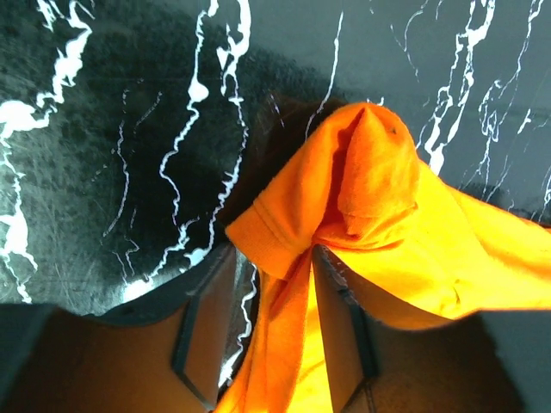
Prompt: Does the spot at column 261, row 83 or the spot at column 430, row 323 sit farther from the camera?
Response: That's the spot at column 261, row 83.

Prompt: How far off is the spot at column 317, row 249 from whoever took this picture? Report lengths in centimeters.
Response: Looks like 13.8 cm.

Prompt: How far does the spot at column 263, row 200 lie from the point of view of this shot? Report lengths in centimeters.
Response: Maybe 13.7 cm.

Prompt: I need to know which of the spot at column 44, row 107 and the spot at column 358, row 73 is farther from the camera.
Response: The farther one is the spot at column 358, row 73.

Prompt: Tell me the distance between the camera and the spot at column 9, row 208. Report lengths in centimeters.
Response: I'd say 10.9 cm.

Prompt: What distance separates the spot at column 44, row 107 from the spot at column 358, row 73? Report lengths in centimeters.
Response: roughly 12.2 cm

